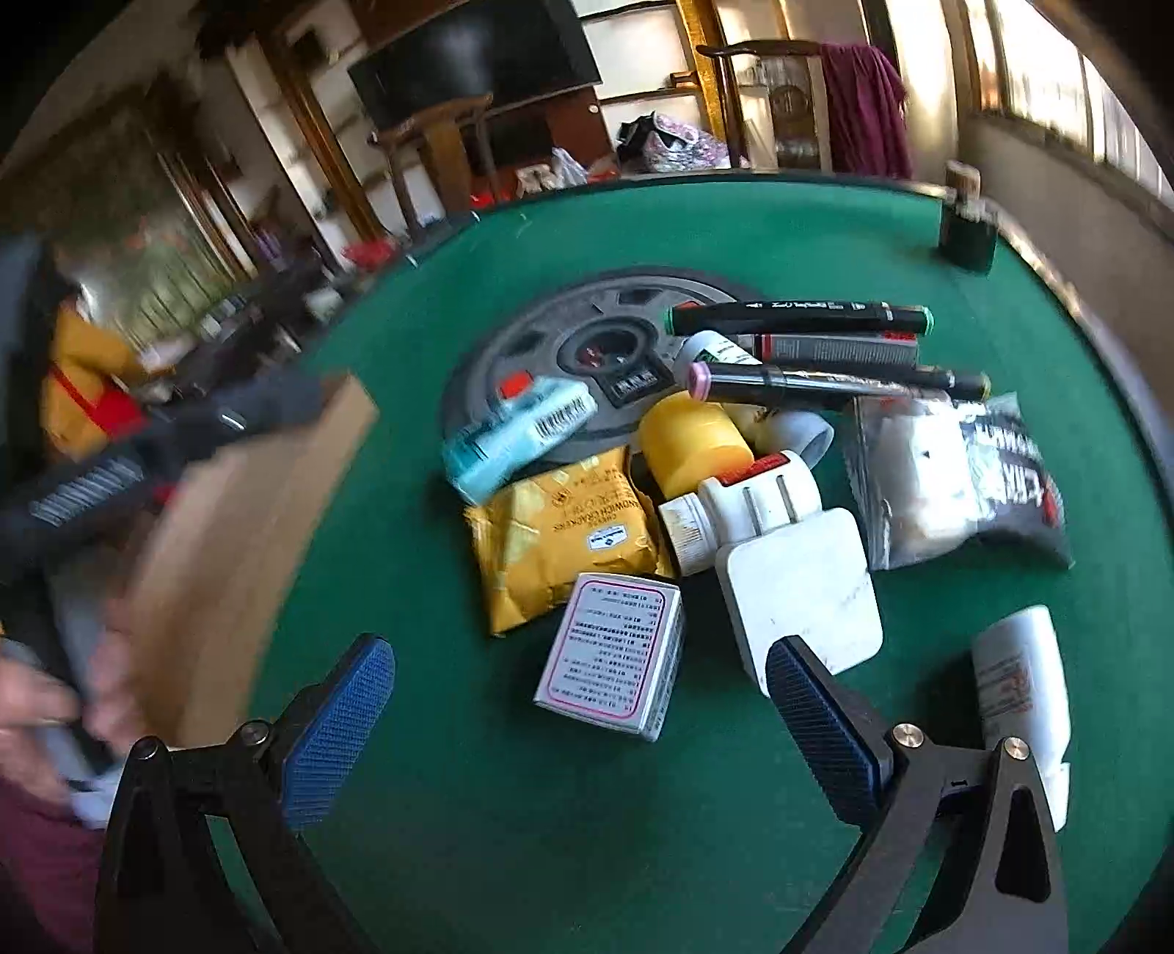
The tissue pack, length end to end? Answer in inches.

3.1 inches

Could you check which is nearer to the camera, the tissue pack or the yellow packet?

the yellow packet

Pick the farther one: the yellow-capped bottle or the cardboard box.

the cardboard box

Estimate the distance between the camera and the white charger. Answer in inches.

4.8 inches

